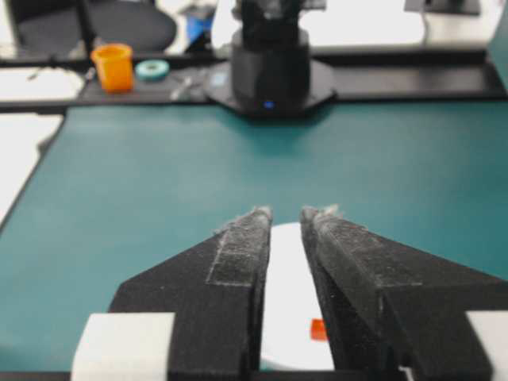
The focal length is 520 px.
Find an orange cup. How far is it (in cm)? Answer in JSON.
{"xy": [113, 67], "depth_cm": 79.5}
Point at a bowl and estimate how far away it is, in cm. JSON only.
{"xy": [286, 302], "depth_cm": 47.0}
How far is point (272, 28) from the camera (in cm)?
69.3
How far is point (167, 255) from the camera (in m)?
0.539
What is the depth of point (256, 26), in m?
0.691
